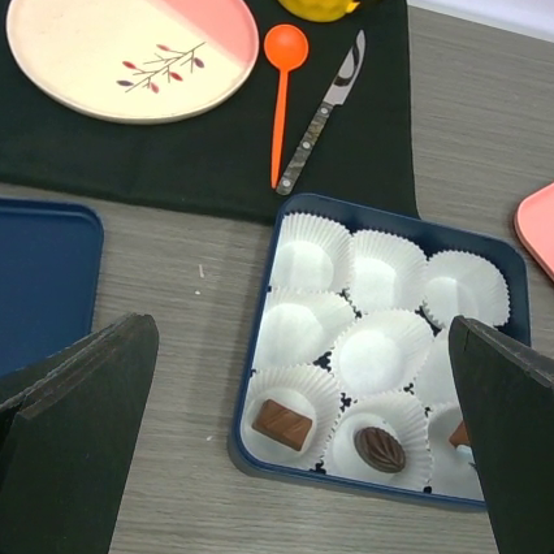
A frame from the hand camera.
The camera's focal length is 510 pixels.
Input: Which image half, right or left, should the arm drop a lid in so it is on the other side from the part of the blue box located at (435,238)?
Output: Left
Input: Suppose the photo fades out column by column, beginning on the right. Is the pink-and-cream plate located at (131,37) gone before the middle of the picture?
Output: No
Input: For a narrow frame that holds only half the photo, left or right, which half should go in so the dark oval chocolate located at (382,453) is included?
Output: Right
